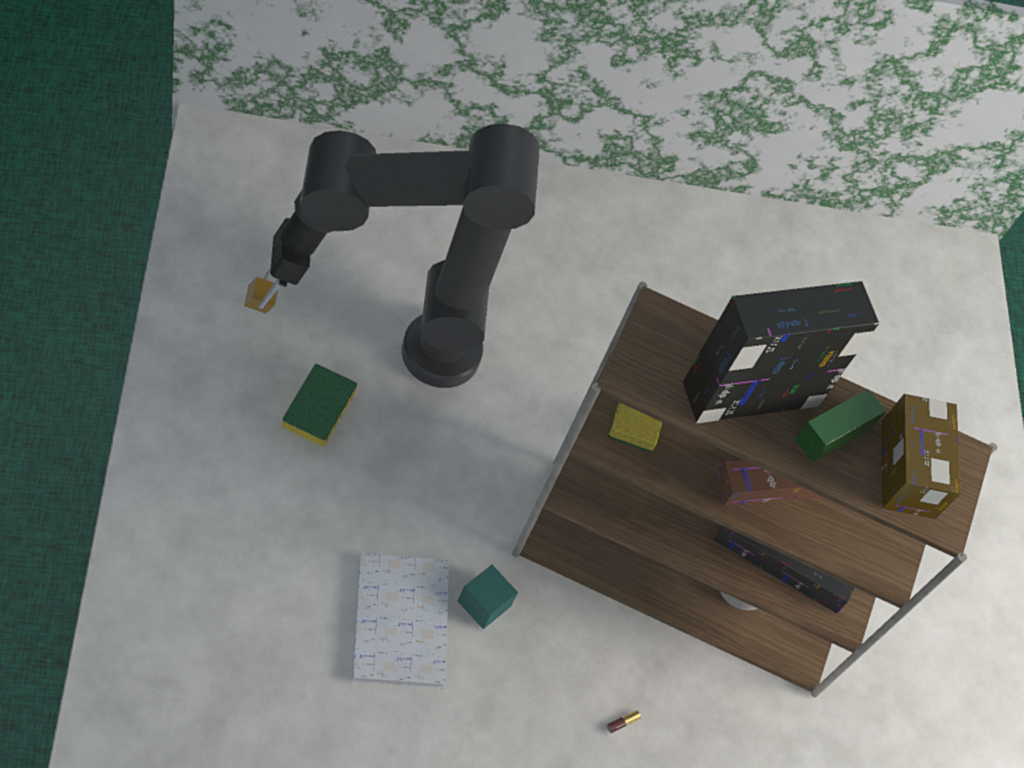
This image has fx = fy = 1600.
Question: i need the depth for the block seen at column 259, row 294
Answer: It's roughly 2.41 metres from the lens.

Question: i need the depth for pixel column 697, row 609
Answer: It's roughly 2.40 metres from the lens.

Question: i need the depth for the battery seen at column 624, row 721
Answer: It's roughly 2.28 metres from the lens.

